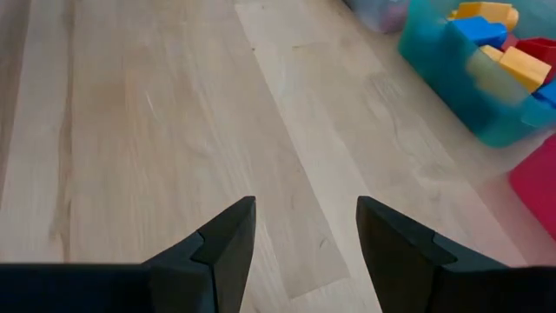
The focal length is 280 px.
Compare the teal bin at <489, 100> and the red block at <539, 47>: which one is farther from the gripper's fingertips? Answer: the red block
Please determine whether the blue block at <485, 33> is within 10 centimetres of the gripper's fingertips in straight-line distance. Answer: no
